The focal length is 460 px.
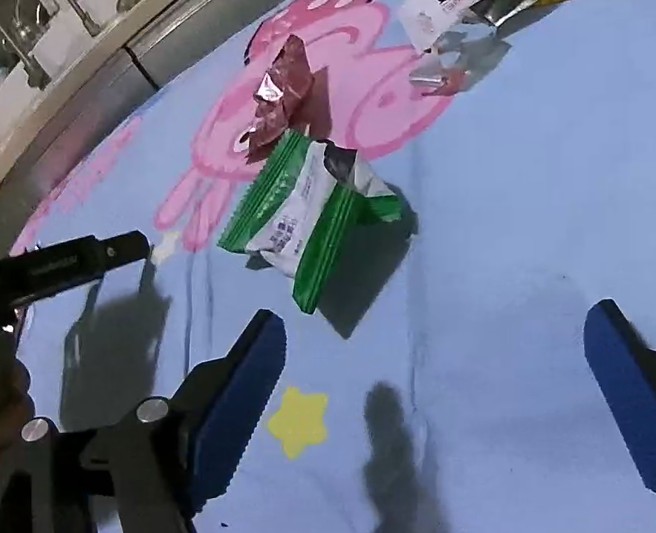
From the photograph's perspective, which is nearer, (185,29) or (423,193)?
(423,193)

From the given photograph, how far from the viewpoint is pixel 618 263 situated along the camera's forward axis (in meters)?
0.109

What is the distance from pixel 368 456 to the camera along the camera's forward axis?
0.431 feet

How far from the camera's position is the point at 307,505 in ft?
0.444

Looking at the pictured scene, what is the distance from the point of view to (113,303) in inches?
11.33

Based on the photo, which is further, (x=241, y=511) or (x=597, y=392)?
(x=241, y=511)

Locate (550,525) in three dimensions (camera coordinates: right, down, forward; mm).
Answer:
(49, 66, 89)

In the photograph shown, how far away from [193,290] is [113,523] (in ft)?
0.433

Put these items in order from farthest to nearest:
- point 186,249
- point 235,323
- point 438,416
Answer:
point 186,249 → point 235,323 → point 438,416

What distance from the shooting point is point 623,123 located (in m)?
0.127

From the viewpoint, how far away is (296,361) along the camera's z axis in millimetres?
168

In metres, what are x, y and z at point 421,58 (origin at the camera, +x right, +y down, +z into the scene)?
(0.046, -0.109, 0.218)

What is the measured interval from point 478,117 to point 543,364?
108 millimetres

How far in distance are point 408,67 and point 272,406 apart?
178mm

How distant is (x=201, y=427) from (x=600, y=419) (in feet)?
0.297

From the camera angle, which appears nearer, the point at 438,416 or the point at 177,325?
the point at 438,416

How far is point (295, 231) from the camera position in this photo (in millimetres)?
197

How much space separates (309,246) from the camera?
0.511 feet

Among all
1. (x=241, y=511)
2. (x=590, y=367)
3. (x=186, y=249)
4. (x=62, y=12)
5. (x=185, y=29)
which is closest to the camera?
(x=590, y=367)

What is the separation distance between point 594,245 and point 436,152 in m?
0.080

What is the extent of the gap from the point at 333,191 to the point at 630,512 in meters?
0.133

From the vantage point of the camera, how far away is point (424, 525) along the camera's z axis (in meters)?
0.110

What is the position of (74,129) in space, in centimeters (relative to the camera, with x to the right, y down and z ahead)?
(-51.8, -24.0, 77.6)
